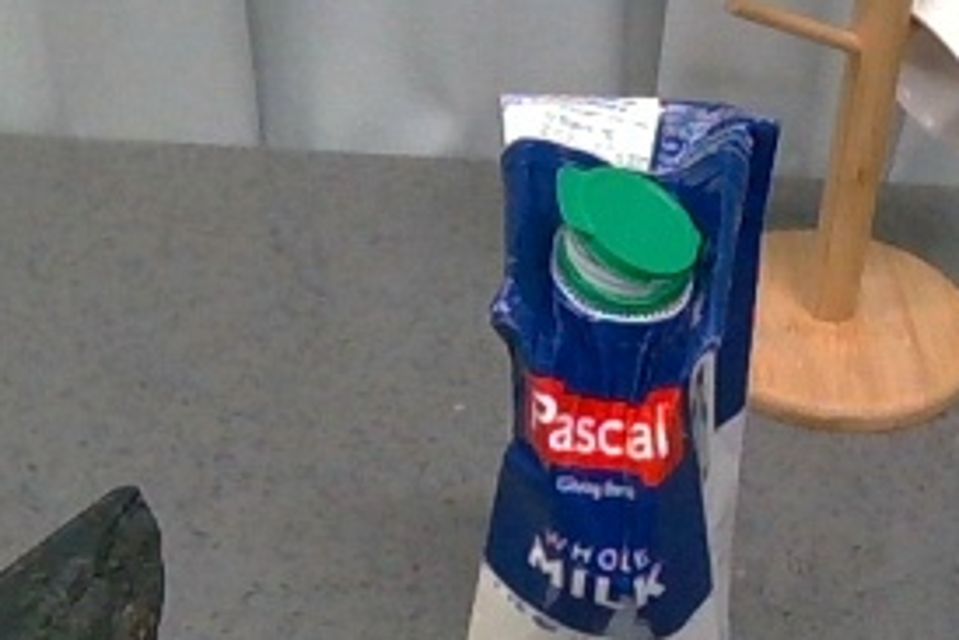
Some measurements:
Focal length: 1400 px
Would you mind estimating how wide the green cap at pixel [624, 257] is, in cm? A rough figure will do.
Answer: about 3 centimeters
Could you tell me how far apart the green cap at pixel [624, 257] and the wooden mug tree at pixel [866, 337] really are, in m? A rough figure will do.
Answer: about 0.31 meters
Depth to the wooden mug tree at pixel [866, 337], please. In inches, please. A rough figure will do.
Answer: about 23 inches
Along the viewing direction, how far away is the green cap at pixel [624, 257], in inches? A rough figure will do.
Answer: about 12 inches
